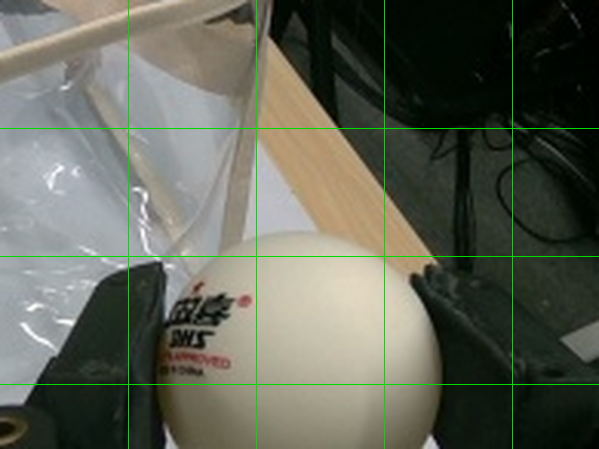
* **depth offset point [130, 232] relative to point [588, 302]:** -1095 millimeters
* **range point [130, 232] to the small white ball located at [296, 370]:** 330 millimeters
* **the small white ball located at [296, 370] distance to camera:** 79 millimeters
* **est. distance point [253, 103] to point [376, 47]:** 1442 millimeters
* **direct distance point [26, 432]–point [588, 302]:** 1572 millimeters
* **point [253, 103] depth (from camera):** 278 millimeters
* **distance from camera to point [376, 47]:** 1657 millimeters
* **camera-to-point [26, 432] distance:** 64 millimeters
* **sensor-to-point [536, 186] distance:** 1682 millimeters
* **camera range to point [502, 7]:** 1467 millimeters
